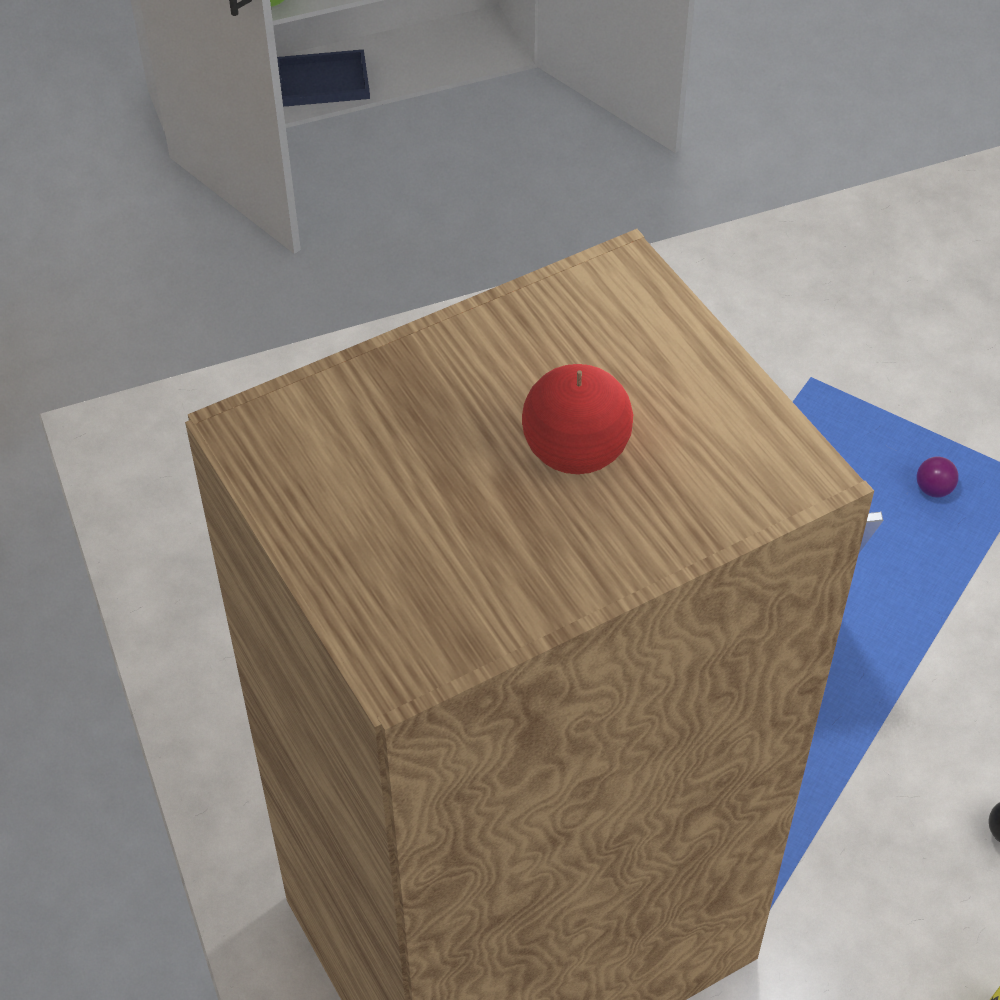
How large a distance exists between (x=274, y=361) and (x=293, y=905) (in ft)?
2.065

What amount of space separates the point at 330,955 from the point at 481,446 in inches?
21.88

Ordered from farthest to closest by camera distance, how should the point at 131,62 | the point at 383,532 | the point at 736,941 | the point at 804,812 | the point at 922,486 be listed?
the point at 131,62 → the point at 922,486 → the point at 804,812 → the point at 736,941 → the point at 383,532

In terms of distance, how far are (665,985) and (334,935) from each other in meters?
0.264

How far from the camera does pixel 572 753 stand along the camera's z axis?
1047 millimetres

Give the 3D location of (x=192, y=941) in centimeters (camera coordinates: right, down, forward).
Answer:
(-38.2, 54.8, 227.2)

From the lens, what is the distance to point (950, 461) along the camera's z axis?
1.768 m

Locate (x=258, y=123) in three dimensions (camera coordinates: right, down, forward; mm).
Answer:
(-377, -588, 2857)

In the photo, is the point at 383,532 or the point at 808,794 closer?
the point at 383,532

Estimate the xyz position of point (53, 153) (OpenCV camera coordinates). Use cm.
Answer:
(-77.8, -60.3, 318.8)

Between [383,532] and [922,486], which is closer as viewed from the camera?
[383,532]

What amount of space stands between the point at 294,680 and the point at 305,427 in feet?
0.490

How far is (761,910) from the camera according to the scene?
141.0cm

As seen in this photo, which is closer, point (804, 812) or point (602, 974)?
point (602, 974)

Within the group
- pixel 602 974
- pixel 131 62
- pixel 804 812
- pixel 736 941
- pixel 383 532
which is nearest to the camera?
pixel 383 532

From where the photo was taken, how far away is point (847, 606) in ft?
5.596

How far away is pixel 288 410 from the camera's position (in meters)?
1.051

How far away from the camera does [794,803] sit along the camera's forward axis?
1286mm

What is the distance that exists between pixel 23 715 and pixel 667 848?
57.74 inches

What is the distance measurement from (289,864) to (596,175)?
1.951 metres

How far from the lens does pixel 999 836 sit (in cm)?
153.4

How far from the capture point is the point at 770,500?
3.309 ft

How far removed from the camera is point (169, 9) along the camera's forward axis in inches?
112.67
